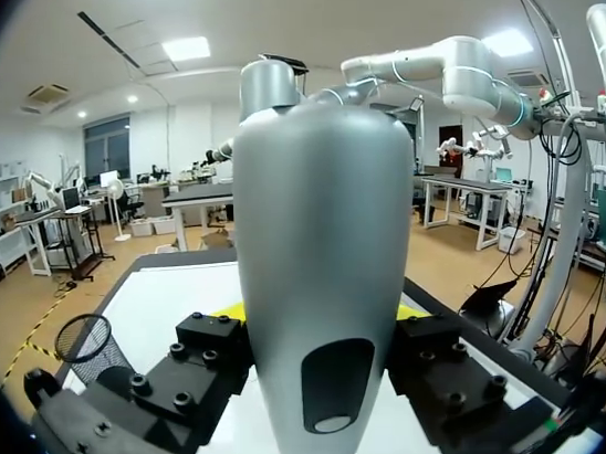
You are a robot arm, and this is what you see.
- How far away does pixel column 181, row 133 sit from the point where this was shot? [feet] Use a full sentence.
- The depth at pixel column 181, row 133 is 14.0 feet.
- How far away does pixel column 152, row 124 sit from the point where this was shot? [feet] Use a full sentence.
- The depth at pixel column 152, row 124 is 13.7 feet.
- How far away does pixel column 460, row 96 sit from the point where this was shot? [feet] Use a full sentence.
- The depth at pixel column 460, row 96 is 1.2 feet.
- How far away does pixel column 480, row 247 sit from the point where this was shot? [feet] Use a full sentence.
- The depth at pixel column 480, row 247 is 7.2 feet.
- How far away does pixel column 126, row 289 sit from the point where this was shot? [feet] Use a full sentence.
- The depth at pixel column 126, row 289 is 1.3 feet.
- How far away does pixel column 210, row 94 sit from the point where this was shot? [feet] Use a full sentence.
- The depth at pixel column 210, row 94 is 13.1 feet.
